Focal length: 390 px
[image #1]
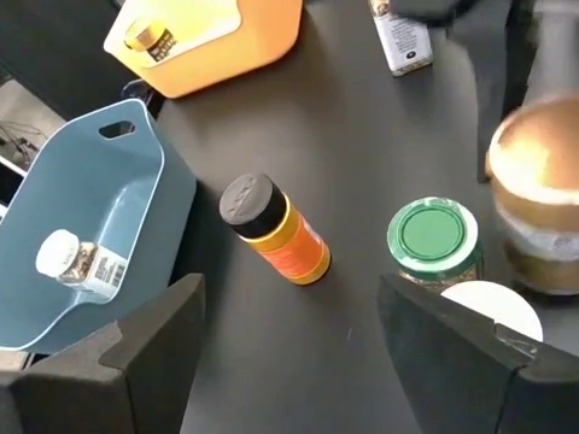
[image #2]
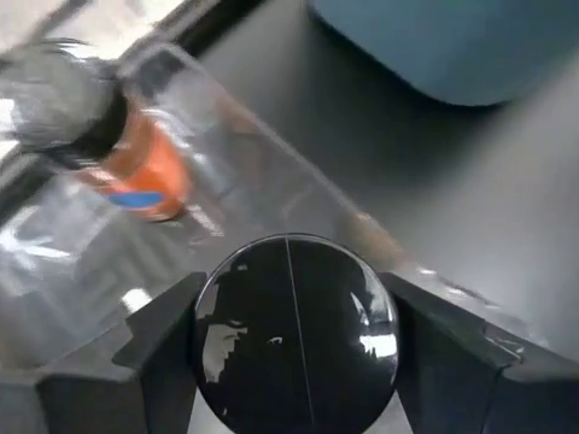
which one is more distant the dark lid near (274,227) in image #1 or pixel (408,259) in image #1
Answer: dark lid near (274,227) in image #1
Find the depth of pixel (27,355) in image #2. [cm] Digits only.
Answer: 21.1
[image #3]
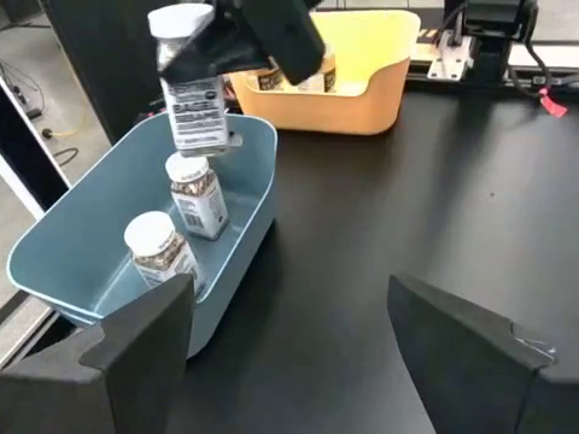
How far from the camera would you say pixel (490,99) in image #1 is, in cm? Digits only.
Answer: 19.9
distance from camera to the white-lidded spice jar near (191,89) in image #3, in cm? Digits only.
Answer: 27.7
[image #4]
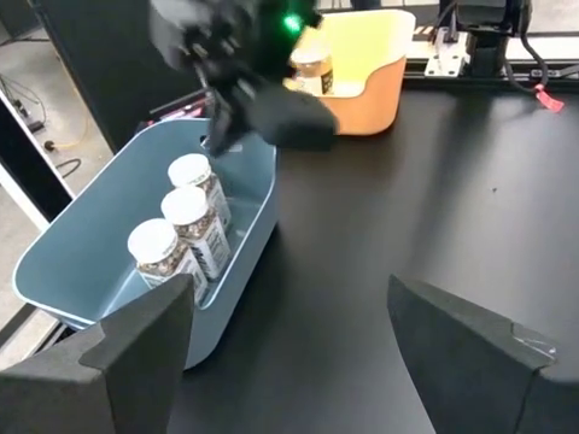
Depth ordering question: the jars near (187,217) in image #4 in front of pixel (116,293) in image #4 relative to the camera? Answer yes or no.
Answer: Yes.
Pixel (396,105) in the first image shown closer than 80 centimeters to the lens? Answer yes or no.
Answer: Yes.
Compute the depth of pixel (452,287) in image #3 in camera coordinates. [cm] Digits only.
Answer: 40.6
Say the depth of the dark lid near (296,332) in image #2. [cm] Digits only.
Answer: 8.5
